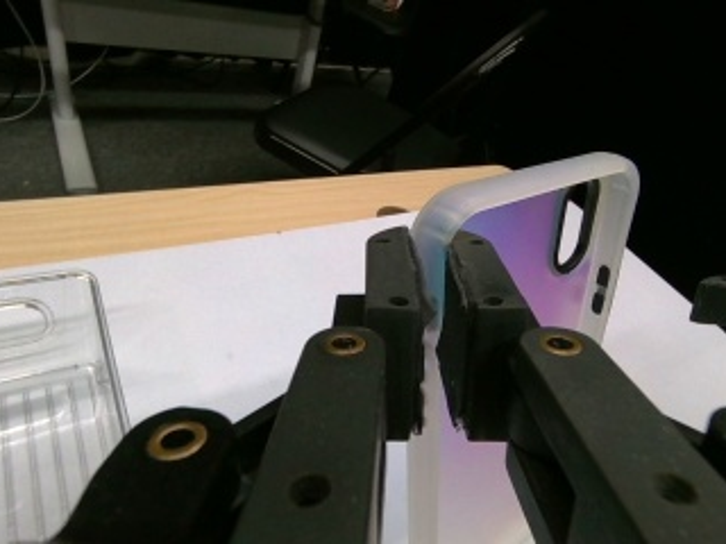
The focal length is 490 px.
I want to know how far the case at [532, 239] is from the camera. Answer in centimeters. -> 12.5
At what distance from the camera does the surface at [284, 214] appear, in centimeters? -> 48.2
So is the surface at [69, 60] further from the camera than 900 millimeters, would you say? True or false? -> true
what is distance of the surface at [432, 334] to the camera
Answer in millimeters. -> 103
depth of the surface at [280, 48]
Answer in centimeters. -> 169.9
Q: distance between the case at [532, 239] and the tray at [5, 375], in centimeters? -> 28.6
